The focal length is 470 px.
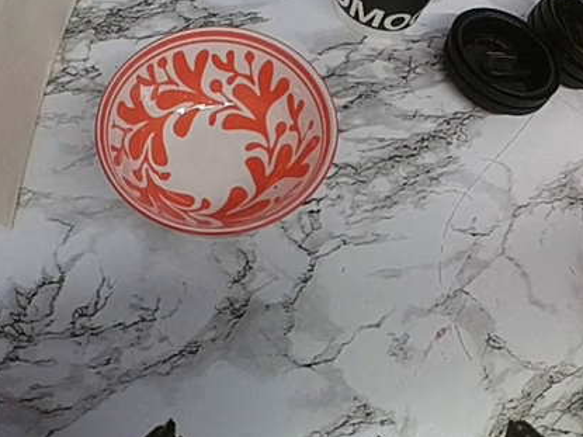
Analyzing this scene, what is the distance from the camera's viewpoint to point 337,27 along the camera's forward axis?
1.069ft

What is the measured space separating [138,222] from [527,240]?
9.50 inches

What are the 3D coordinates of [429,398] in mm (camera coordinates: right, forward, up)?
(74, 240, -99)

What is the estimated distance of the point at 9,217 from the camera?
0.776 ft

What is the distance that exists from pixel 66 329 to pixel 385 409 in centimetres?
17.2

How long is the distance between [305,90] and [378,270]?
10.7 cm

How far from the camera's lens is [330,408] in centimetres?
23.1

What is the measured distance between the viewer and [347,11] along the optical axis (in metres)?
0.31

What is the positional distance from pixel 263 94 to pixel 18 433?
226 millimetres

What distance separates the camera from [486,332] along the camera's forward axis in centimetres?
25.8

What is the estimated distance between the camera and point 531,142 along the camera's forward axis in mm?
316

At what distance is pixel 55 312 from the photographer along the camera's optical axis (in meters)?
0.23

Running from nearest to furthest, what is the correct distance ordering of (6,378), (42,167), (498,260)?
(6,378)
(42,167)
(498,260)

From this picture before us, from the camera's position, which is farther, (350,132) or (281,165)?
(350,132)

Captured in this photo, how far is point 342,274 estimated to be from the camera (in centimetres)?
25.9

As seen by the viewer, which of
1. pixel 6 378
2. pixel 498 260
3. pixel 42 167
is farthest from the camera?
pixel 498 260

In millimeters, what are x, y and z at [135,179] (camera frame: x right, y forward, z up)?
(-77, 225, 19)

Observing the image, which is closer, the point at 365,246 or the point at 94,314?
the point at 94,314

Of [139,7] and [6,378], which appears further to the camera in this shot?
[139,7]

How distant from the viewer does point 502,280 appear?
272 mm

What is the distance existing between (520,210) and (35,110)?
32.0 cm

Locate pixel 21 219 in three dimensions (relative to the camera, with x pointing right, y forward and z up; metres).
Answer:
(-0.154, 0.241, -0.002)

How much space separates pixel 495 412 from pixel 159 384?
0.610 feet
